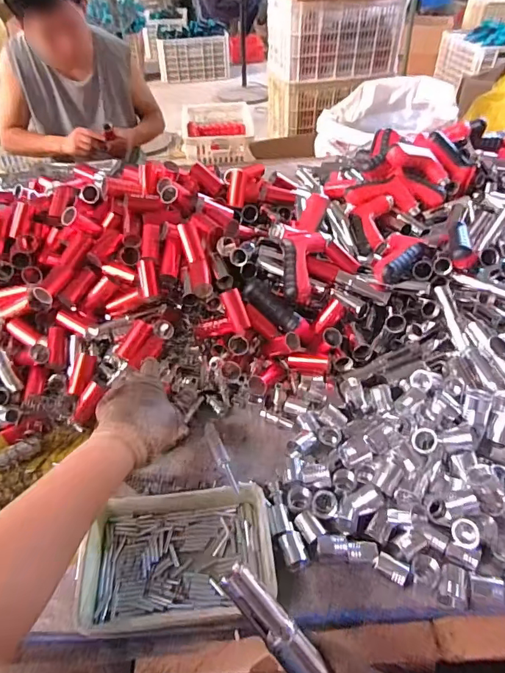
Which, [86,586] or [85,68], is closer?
[86,586]

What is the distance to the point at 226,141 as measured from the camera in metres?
2.359

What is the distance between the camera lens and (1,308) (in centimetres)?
73.9

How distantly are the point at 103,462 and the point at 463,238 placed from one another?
0.644 meters

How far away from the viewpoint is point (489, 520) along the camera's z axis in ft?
1.678

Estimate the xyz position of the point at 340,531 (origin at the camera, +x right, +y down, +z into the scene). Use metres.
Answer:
(0.101, 0.226, 0.527)

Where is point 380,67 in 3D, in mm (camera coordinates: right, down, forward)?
(571, -1201, 2042)

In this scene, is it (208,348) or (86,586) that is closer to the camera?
(86,586)

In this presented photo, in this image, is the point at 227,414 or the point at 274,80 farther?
the point at 274,80

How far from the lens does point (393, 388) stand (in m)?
0.654

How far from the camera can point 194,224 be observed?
731 mm

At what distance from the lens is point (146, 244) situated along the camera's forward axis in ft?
2.454

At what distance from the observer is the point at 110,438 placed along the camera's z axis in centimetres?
45.4

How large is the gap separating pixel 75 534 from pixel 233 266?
462 millimetres

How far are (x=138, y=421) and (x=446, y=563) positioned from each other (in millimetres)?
368

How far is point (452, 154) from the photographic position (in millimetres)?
905

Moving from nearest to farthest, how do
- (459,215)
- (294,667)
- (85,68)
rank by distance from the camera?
(294,667) < (459,215) < (85,68)

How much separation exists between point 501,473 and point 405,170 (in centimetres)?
63.9

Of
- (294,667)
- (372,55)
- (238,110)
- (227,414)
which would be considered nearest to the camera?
(294,667)

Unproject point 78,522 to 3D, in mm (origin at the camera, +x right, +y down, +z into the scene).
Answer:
(-162, 173, 425)

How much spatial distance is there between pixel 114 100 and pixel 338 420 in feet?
4.502

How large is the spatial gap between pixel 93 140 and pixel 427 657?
1473 millimetres

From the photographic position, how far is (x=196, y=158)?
2376 mm
